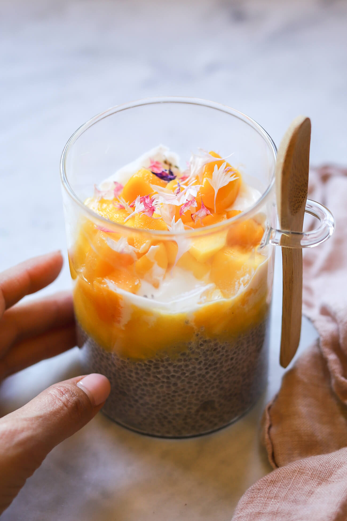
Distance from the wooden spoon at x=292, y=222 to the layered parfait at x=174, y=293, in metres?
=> 0.050 metres
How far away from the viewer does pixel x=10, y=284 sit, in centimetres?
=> 36.4 centimetres
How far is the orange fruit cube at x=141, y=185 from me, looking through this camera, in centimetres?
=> 32.6 centimetres
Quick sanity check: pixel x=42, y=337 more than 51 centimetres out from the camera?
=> Nope
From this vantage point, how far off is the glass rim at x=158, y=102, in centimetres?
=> 35.5 centimetres
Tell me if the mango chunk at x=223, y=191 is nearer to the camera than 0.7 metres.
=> Yep
